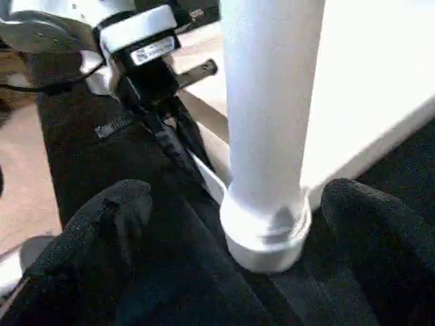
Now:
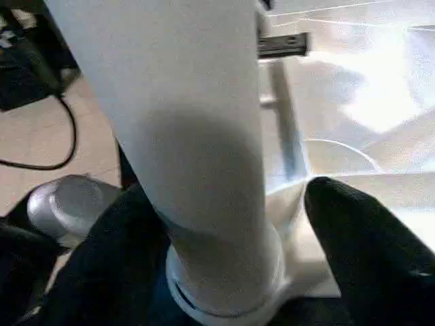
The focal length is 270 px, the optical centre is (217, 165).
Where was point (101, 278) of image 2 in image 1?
on the gripper
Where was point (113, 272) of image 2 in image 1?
on the gripper
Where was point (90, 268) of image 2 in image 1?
on the gripper
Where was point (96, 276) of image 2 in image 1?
on the gripper
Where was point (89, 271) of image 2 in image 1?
on the gripper
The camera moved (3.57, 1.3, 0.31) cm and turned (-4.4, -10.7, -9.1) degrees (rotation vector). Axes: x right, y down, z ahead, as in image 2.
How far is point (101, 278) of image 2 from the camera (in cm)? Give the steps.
Match in image 1: it moves with the camera, so can't triangulate
Depth: about 5.7 cm
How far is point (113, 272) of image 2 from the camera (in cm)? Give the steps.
Match in image 1: it moves with the camera, so can't triangulate
Depth: about 5.9 cm
